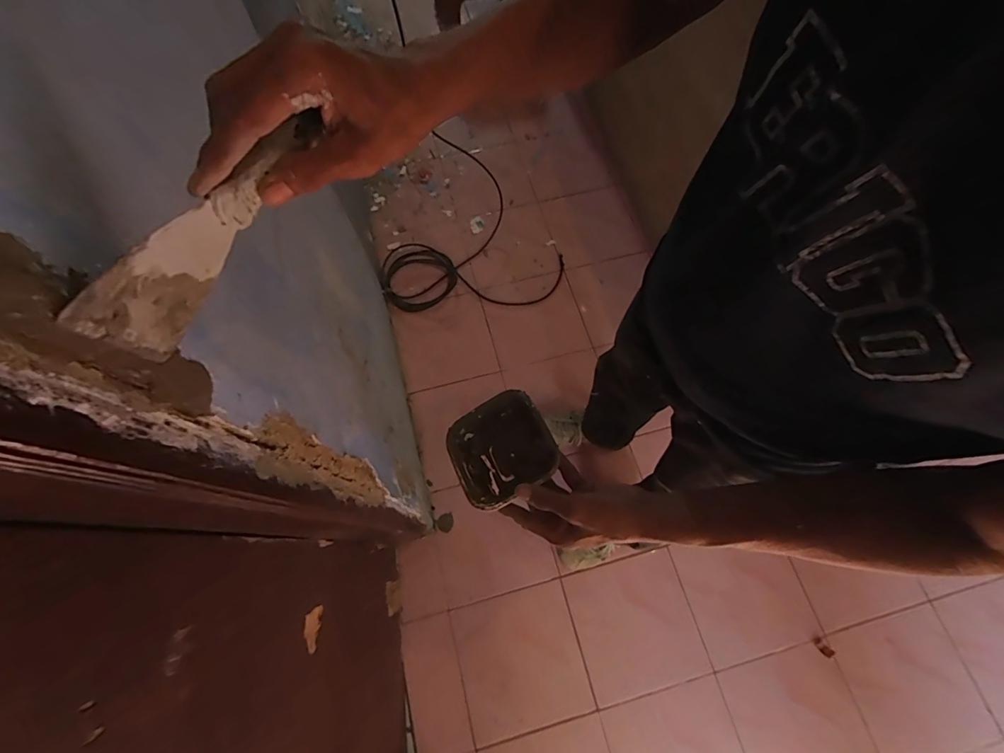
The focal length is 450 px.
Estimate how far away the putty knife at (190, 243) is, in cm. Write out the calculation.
Opposite edges: (92, 338), (320, 111)
True size across the view ≈ 18.8 cm
Apparent size = sqrt((320 - 92)^2 + (338 - 111)^2) = 322 px
Distance = focal length * true size / apparent size = 450 * 18.8 / 322 = 26.3 cm
